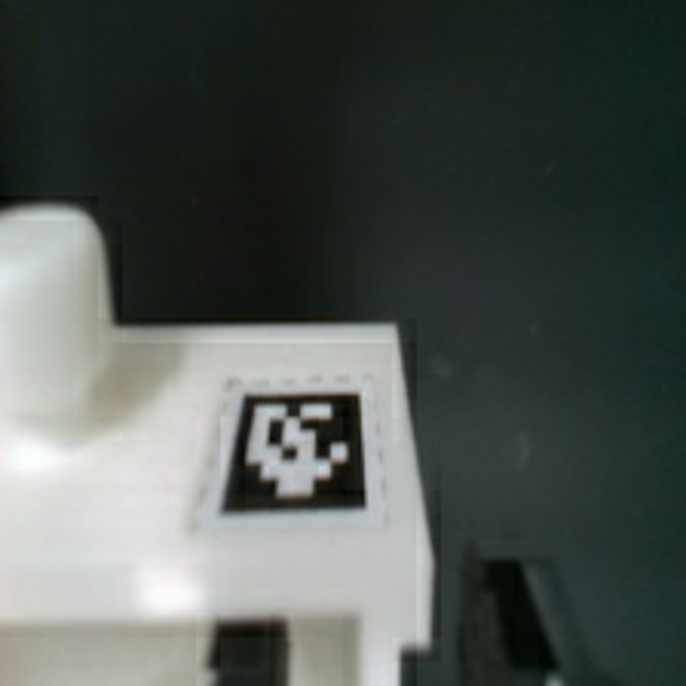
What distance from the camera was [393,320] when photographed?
14.8cm

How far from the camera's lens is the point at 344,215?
0.140 metres

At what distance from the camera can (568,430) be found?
158 mm

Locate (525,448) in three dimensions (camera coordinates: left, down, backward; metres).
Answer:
(-0.058, 0.021, -0.160)

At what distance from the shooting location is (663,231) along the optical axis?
0.469 ft

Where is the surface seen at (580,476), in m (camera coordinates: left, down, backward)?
(-0.078, 0.026, -0.163)

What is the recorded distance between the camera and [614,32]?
0.426 feet

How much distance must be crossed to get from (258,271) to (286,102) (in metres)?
0.029

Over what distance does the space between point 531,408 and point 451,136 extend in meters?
0.058

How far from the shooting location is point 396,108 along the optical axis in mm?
133

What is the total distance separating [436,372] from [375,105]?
5.1 cm

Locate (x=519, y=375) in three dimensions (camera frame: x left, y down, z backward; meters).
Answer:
(-0.054, 0.007, -0.153)

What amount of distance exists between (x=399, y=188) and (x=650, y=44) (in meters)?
0.070

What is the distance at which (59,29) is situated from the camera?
127 millimetres

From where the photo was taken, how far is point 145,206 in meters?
0.139

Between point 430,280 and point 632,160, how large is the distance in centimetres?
5.9

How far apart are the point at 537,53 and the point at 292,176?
0.069 metres

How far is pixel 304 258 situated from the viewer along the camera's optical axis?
14.3 cm
